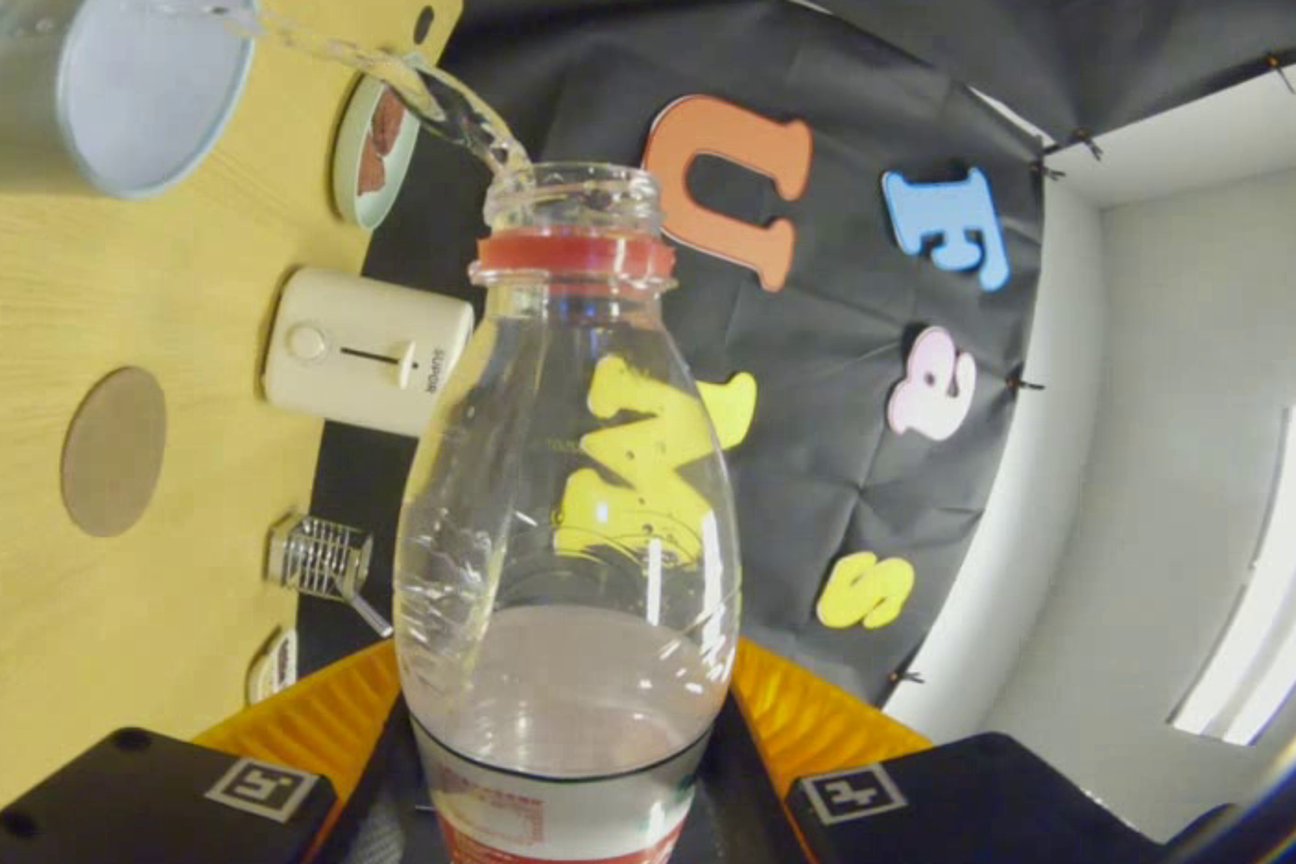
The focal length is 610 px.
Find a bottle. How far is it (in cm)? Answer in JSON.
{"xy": [569, 506], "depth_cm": 8.2}
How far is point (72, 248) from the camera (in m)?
0.175
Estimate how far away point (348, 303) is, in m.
0.427
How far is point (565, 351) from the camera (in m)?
0.086
